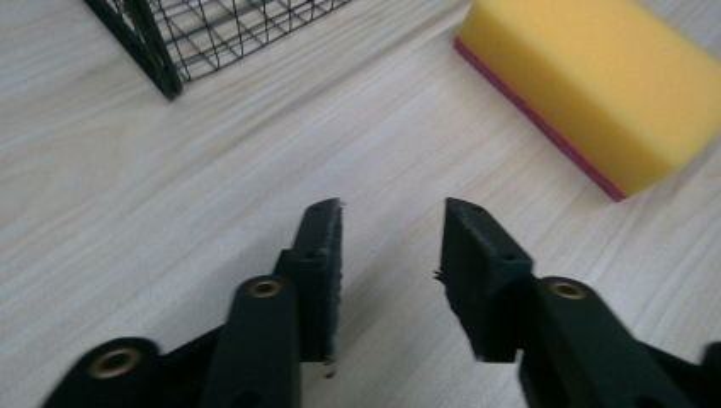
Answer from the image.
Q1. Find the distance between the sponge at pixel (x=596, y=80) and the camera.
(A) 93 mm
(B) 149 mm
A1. (B)

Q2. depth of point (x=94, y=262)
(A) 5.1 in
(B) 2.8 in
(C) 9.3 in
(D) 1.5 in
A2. (A)

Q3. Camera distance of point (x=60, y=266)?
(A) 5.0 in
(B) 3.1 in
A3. (A)

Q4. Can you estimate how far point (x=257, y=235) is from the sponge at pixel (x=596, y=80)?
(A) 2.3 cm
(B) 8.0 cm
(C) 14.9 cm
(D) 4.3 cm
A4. (C)

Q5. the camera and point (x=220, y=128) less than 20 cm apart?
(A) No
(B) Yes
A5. (B)

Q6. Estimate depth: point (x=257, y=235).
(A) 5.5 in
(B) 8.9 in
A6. (A)

